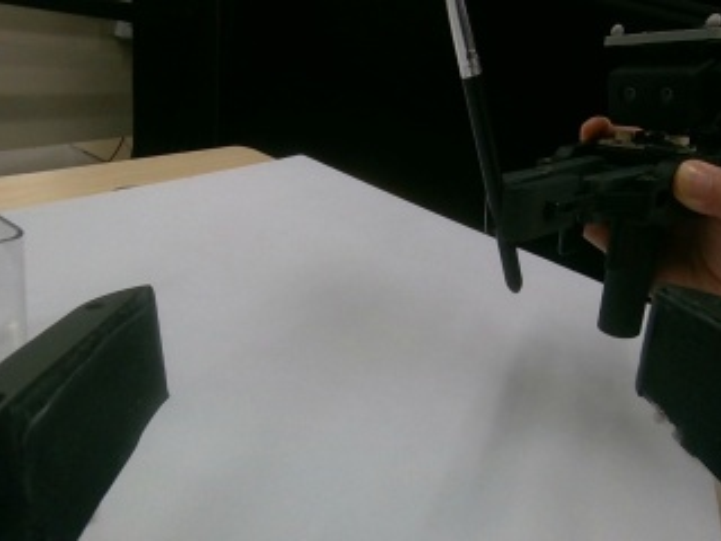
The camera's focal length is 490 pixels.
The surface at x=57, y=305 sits 284 mm from the camera.
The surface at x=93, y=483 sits 67 mm from the camera.
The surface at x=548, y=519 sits 248 mm from the camera.
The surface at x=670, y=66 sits 233 mm from the camera.
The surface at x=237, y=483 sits 217 mm from the camera.
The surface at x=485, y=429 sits 295 mm from the camera.
